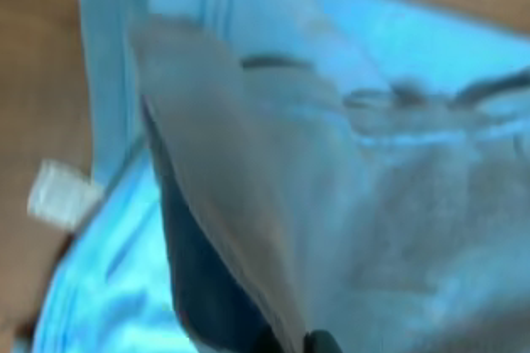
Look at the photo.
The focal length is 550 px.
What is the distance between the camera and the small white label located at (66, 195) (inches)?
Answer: around 9.1 inches
